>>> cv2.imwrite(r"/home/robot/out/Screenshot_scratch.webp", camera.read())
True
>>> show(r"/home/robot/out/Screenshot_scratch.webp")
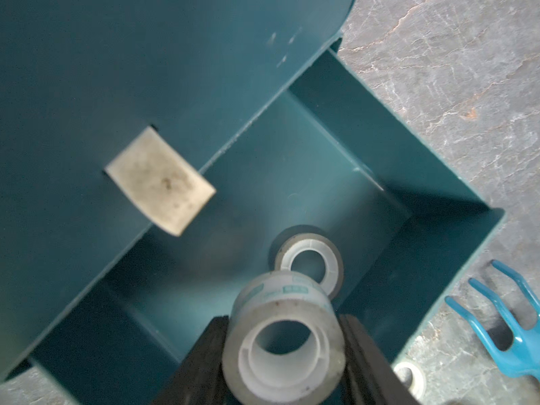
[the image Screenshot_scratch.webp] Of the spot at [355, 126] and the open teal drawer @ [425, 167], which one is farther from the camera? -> spot at [355, 126]
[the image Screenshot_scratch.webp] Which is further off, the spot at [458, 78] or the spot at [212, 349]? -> spot at [458, 78]
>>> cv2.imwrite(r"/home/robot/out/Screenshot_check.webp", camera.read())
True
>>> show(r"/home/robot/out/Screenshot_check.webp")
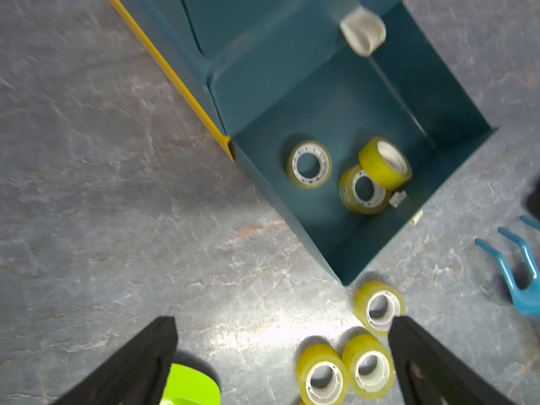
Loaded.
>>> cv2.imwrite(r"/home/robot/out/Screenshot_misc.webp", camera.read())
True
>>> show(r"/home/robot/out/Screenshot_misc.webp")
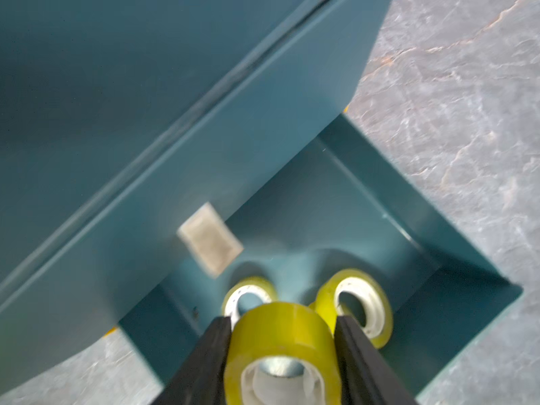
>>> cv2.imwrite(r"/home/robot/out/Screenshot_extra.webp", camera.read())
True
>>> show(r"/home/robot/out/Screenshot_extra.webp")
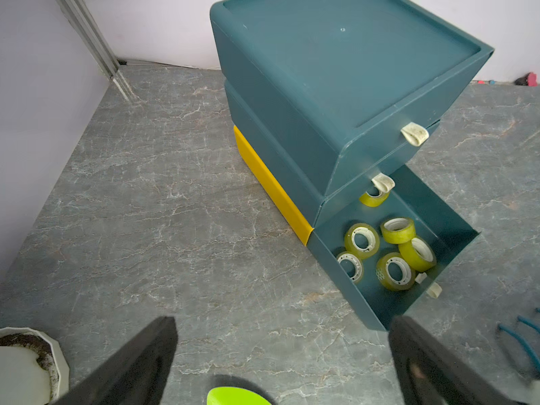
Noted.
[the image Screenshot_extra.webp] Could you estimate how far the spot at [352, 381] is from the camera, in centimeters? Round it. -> 28
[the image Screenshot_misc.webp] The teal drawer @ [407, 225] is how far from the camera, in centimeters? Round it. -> 17
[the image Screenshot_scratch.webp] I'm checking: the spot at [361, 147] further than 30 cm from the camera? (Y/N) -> N
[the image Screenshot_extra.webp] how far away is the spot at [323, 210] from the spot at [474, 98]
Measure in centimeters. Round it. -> 51
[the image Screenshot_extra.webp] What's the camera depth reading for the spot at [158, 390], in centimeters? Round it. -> 9
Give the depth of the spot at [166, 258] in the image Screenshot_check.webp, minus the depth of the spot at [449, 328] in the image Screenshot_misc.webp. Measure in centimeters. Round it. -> 10
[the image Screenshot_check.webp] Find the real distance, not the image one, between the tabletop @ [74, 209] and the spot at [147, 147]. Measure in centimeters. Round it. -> 8
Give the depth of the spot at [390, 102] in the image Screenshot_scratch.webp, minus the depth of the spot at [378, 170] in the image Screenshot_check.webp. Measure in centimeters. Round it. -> 4
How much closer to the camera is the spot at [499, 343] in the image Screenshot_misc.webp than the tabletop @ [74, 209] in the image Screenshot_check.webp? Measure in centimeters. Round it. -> 5
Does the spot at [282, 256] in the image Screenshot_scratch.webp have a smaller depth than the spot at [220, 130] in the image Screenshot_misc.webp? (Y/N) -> N
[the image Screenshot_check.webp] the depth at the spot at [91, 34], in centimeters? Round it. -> 22
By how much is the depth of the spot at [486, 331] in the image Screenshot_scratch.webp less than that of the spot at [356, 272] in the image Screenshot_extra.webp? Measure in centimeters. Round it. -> 9
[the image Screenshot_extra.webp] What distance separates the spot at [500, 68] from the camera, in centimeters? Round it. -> 51
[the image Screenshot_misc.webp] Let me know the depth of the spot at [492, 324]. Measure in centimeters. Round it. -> 11
